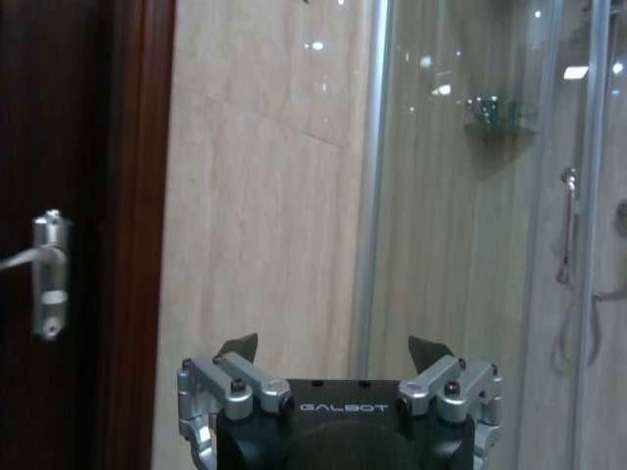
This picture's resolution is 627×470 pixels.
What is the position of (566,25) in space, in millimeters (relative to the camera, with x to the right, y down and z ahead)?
(432, -281, 558)

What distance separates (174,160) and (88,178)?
0.13 m

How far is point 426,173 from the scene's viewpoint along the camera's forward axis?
75.3 centimetres

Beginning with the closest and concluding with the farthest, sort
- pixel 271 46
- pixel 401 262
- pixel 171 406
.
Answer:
pixel 171 406
pixel 271 46
pixel 401 262

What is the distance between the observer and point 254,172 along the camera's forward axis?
0.60 metres

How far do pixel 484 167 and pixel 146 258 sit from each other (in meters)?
0.65

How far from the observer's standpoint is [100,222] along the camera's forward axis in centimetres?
47.4

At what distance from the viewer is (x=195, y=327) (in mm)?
537

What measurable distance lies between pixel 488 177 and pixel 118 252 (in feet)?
2.24

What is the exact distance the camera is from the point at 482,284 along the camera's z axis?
66.1cm

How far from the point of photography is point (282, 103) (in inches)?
25.32

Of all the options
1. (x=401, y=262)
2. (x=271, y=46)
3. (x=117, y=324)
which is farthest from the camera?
(x=401, y=262)

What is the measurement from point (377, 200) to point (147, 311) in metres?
0.56

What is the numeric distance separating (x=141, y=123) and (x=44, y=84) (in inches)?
5.66

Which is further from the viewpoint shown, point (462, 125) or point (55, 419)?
point (462, 125)

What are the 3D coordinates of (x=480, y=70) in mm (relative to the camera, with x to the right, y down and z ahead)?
(350, -275, 692)

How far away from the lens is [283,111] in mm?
644

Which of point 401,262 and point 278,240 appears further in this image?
point 401,262

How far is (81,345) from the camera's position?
19.32 inches

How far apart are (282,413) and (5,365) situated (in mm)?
543

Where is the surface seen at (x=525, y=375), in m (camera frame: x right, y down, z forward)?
(0.383, 0.189, 0.592)

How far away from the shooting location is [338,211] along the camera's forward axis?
2.524ft

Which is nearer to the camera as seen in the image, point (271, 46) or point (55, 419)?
point (55, 419)
